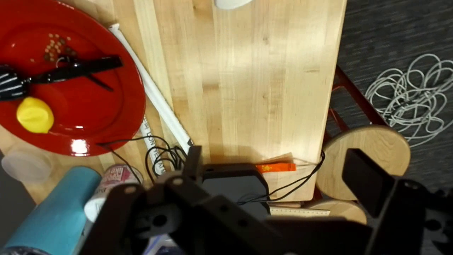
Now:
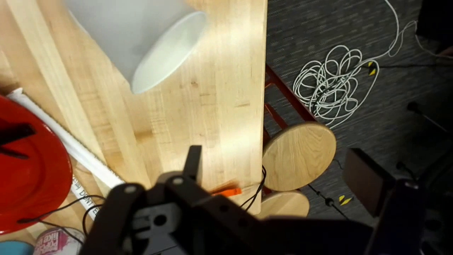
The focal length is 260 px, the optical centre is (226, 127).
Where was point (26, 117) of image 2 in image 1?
[118, 49]
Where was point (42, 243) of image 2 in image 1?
[110, 173]
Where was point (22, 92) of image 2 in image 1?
[119, 28]
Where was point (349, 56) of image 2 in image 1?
[440, 67]
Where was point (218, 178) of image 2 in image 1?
[274, 149]
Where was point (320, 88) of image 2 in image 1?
[398, 100]
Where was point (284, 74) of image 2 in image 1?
[357, 80]
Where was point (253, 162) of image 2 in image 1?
[313, 140]
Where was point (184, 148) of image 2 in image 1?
[245, 109]
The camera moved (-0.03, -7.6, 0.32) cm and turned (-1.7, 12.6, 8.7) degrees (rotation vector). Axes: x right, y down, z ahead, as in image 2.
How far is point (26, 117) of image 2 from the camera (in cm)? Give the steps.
Match in image 1: (118, 49)
Lens distortion: small
With the camera's turn undone = (118, 49) rotated by (1.7, -12.6, -8.7) degrees = (28, 54)
Parallax in y = 54 - 117 = -63 px
Pixels from centre = 54 - 127 = -73 px
Depth = (focal length · move down - pixels from centre · move ahead) / parallax = (260 · (-7.6) - (-73) · 0.32) / (-63) = (-1976 - (-23.36)) / (-63) = -1952.64 / (-63) = 31.0 cm
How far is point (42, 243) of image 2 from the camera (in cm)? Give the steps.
Match in image 1: (110, 173)
Lens distortion: small
With the camera's turn undone = (110, 173) rotated by (1.7, -12.6, -8.7) degrees = (43, 195)
Parallax in y = 195 - 243 = -48 px
Pixels from centre = 195 - 127 = 68 px
Depth = (focal length · move down - pixels from centre · move ahead) / parallax = (260 · (-7.6) - 68 · 0.32) / (-48) = (-1976 - 21.76) / (-48) = -1997.76 / (-48) = 41.6 cm
